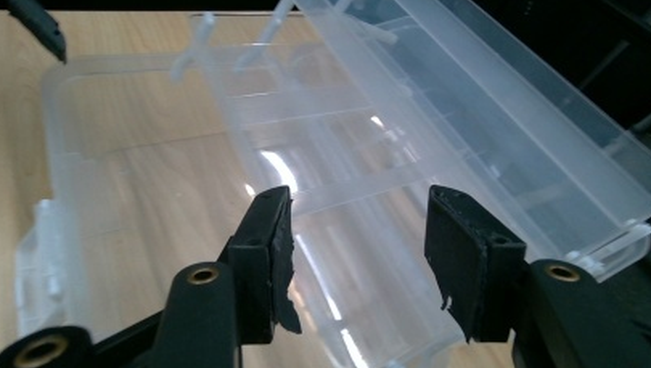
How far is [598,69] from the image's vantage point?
162.0cm

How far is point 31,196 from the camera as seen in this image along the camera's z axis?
30.6cm

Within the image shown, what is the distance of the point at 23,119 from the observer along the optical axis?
35.2 centimetres

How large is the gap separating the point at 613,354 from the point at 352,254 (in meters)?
0.301

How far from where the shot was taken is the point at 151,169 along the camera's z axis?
0.351 metres

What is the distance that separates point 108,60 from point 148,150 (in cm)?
9.8

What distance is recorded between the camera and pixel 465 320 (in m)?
0.079

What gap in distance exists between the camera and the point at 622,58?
1.533 metres

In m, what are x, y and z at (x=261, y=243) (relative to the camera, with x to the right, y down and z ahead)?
(-0.013, 0.012, 0.072)

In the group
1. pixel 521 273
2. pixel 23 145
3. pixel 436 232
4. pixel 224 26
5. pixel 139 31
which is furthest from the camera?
pixel 224 26

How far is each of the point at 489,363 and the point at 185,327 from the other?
0.343 meters

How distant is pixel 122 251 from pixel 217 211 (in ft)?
0.282

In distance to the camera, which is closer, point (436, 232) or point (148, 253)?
point (436, 232)

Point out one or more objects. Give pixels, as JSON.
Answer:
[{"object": "lid", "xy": [487, 98]}]

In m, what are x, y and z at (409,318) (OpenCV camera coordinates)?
(0.077, 0.124, 0.319)

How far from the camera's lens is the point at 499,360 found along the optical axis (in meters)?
0.318

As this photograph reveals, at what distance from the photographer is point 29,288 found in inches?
8.52

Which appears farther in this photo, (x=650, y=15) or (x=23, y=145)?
(x=650, y=15)
